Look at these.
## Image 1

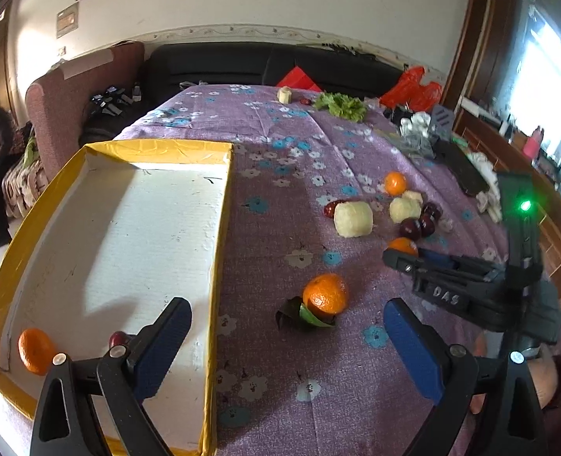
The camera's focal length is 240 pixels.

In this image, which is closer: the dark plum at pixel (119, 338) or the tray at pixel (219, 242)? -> The dark plum.
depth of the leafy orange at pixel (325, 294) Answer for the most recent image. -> About 17 cm.
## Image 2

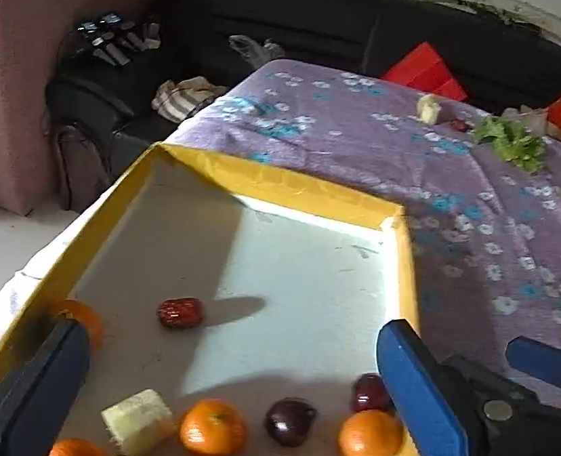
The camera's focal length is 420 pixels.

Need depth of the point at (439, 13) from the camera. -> About 135 cm.
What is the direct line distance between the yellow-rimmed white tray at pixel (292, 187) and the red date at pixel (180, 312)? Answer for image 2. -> About 16 cm.
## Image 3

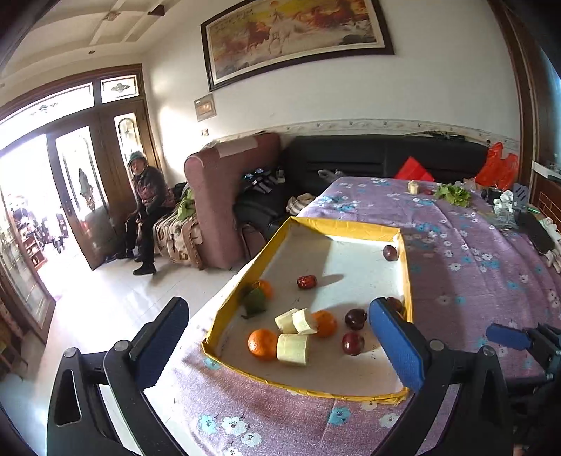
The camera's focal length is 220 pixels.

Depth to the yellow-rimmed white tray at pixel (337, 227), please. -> About 42 cm.
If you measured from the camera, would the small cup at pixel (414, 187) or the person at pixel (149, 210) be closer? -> The small cup.
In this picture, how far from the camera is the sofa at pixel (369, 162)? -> About 144 cm.
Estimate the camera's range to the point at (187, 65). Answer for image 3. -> About 185 cm.
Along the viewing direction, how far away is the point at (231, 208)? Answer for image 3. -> About 148 cm.
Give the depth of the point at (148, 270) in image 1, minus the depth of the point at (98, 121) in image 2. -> -100 cm.
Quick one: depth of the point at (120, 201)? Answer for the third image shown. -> About 233 cm.
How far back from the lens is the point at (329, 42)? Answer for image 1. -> About 125 cm.
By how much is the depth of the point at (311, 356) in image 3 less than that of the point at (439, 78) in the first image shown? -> 110 cm.
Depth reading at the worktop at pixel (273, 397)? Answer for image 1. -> About 14 cm.
